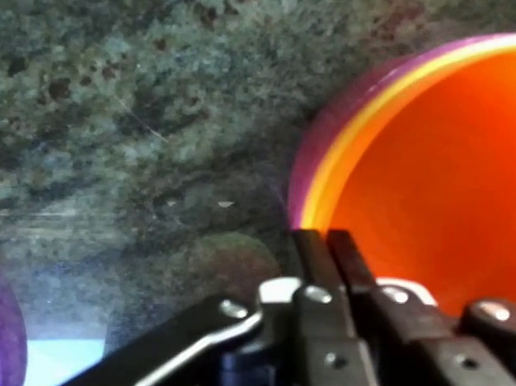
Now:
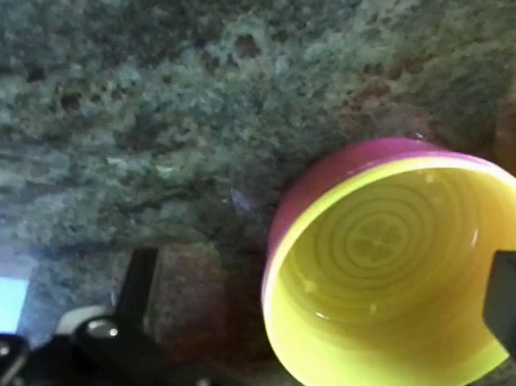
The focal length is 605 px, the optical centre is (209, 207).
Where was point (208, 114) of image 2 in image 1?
[216, 77]
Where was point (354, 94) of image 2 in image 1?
[382, 21]
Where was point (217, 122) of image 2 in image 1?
[227, 84]
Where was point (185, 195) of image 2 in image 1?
[209, 177]
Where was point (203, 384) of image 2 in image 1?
on the gripper
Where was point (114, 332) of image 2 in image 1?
on the gripper
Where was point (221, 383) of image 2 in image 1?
on the gripper
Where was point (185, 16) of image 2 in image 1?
out of view
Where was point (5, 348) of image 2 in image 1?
on the gripper
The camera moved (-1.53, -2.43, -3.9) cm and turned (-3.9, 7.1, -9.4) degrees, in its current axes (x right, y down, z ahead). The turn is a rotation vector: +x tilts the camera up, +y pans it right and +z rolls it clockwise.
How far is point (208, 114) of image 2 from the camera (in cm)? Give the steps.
Match in image 1: (216, 77)
Lens distortion: small
Without the rotation = (216, 77) rotated by (3.9, -7.1, 9.4) degrees = (166, 29)
Shift in y = 29 - 114 = -85 px
Pixels from centre = 29 - 207 = -178 px
Depth = (focal length * move down - pixels from centre * move ahead) / shift = (605 * (-2.43) - (-178) * (-3.9)) / (-85) = (-1470.15 - 694.2) / (-85) = -2164.35 / (-85) = 25.5 cm
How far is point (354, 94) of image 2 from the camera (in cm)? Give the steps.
Match in image 1: (382, 21)
Lens distortion: small
Without the rotation = (382, 21) rotated by (3.9, -7.1, 9.4) degrees = (337, 6)
Shift in y = 6 - 94 = -88 px
Pixels from centre = 6 - 207 = -201 px
Depth = (focal length * move down - pixels from centre * move ahead) / shift = (605 * (-2.43) - (-201) * (-3.9)) / (-88) = (-1470.15 - 783.9) / (-88) = -2254.05 / (-88) = 25.6 cm
